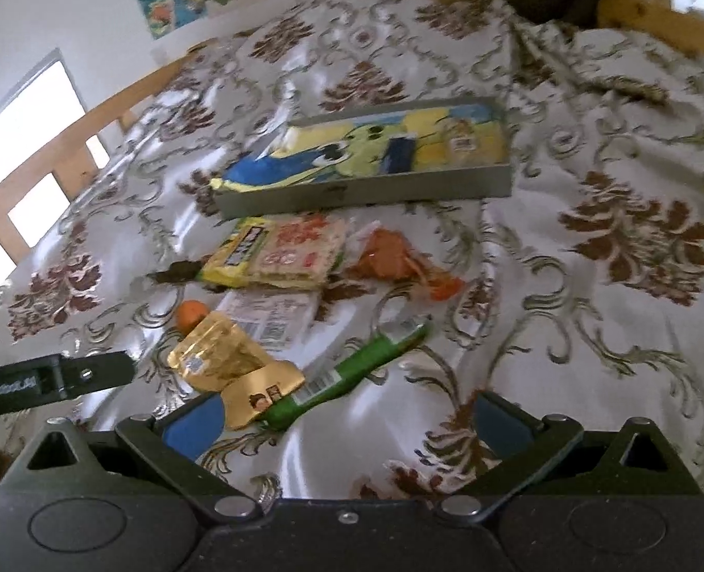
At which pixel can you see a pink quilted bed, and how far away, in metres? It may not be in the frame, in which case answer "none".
none
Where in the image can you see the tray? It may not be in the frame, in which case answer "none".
371,191
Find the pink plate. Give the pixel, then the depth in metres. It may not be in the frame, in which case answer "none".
none
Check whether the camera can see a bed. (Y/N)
Y
